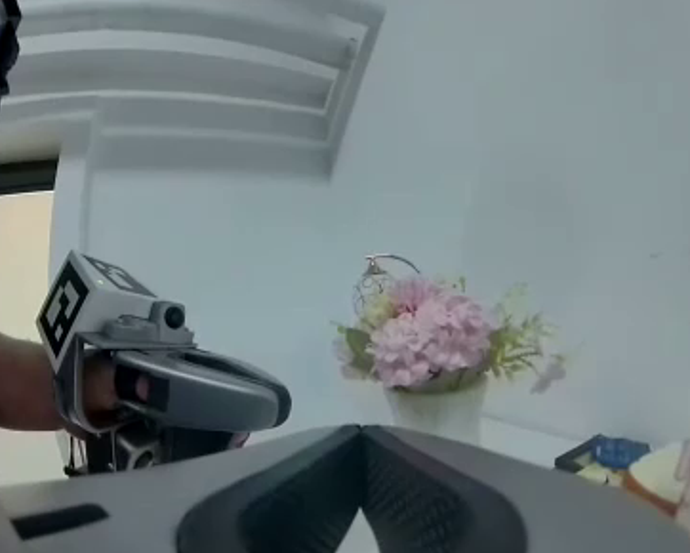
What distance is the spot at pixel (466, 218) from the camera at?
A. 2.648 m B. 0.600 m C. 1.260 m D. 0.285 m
B
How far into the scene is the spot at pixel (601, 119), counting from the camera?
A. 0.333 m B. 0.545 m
A
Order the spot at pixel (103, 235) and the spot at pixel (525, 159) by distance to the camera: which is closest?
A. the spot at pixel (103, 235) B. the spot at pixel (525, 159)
B
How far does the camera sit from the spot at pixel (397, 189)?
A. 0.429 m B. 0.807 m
B
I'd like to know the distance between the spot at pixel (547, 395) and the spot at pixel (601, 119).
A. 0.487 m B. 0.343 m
A
